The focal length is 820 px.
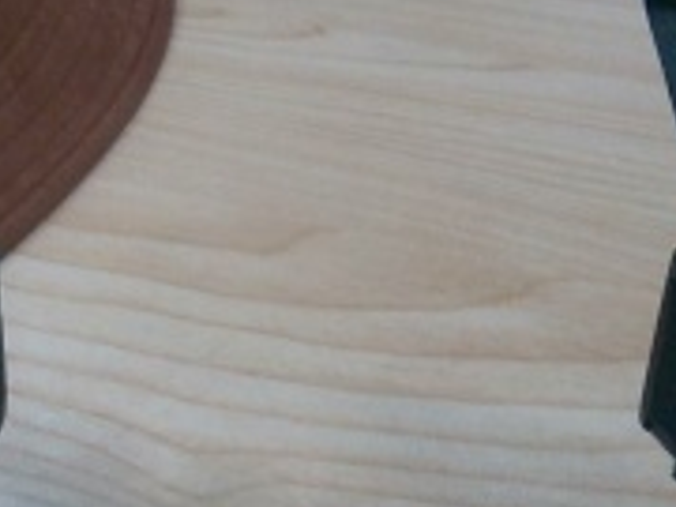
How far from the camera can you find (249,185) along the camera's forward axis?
200mm

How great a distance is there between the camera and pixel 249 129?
21.8cm

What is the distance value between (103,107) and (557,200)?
12.0 cm

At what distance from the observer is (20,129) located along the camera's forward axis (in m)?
0.19

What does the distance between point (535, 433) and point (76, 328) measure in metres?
0.09

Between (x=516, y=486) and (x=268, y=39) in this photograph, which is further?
(x=268, y=39)

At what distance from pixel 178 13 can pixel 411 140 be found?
92 mm

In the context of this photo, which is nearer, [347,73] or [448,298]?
[448,298]

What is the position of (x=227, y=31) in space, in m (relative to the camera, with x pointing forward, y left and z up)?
(0.255, 0.035, 0.070)

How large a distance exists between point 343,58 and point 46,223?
0.369 ft

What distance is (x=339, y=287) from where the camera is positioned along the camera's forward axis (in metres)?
0.18

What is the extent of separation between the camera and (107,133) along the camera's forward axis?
20.5 cm

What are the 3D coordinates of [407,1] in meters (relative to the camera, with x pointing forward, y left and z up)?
(0.285, -0.023, 0.087)

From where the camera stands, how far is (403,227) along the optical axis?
197mm

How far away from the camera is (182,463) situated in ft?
0.46

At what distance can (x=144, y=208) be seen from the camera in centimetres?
18.8

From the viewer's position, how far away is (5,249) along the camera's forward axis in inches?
6.73

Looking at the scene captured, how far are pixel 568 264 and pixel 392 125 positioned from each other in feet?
0.21

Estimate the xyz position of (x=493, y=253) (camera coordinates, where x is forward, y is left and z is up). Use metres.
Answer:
(0.195, -0.035, 0.000)

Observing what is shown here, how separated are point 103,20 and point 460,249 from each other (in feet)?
0.40

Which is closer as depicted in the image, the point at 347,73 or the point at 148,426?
the point at 148,426
